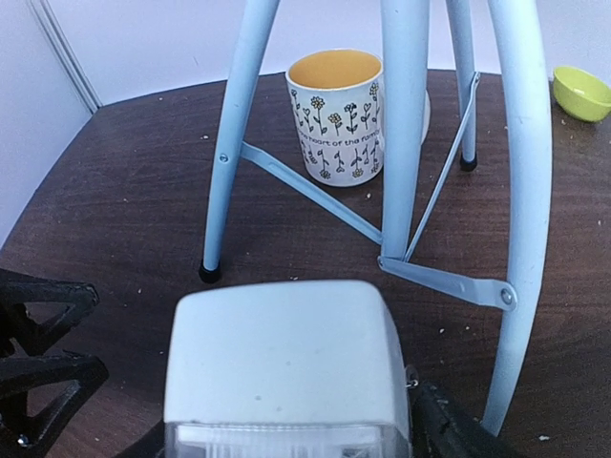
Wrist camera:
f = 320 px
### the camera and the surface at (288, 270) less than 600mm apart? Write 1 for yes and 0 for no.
1

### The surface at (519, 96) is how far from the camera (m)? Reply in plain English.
The z-distance from the camera to the surface at (519, 96) is 0.068m.

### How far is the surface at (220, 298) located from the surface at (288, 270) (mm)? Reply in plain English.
Measured point to point, the surface at (220, 298) and the surface at (288, 270) are 206mm apart.

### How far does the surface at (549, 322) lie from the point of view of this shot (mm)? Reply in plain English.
The surface at (549, 322) lies at roughly 213mm from the camera.

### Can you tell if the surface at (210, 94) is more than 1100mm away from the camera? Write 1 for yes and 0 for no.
0

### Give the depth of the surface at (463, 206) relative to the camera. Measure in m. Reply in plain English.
Seen from the camera, the surface at (463, 206) lies at a depth of 0.296m.

